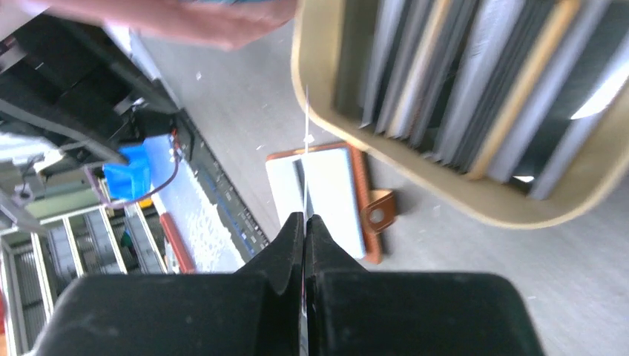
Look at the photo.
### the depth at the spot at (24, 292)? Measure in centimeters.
341 centimeters

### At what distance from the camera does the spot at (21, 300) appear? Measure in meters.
3.36 meters

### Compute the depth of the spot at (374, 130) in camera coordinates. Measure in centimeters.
21 centimeters

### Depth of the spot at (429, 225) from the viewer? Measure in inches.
9 inches

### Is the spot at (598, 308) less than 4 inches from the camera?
No

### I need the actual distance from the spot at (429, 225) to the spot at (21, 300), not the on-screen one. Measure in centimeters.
461 centimeters

